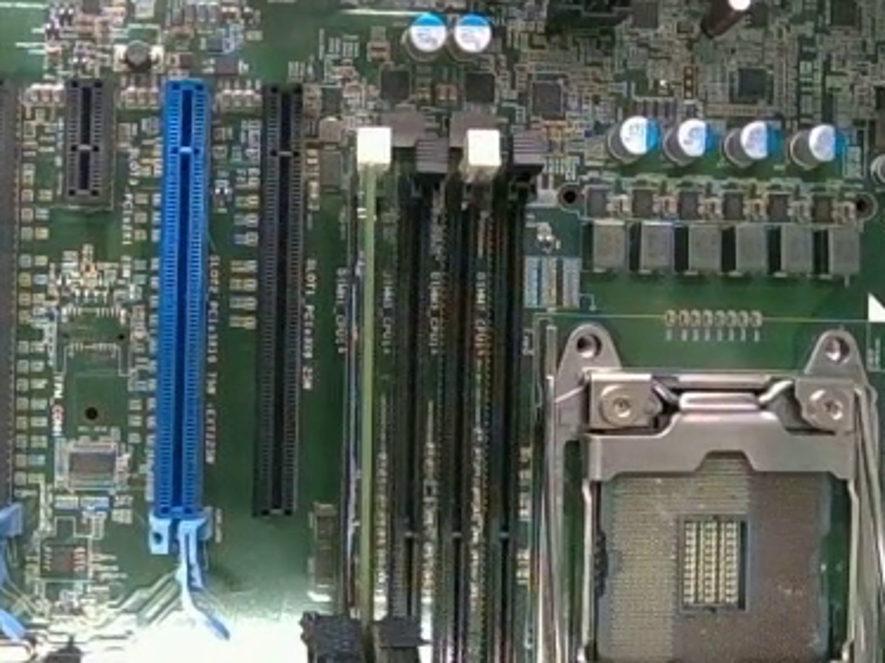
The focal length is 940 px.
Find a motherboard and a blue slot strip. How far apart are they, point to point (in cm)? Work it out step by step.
Motherboard: pixel (202, 294), depth ≈ 19.9 cm
Blue slot strip: pixel (185, 98), depth ≈ 19.5 cm
Gap across the image ≈ 4.1 cm
Depth gap = 19.9 − 19.5 = 0.4 cm
Straight-line distance = √(gap across the image² + depth gap²) = √(4.1² + 0.4²) = 4.1 cm
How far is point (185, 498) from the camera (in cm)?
19.4
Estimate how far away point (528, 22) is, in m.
0.207
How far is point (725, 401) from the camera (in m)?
0.202
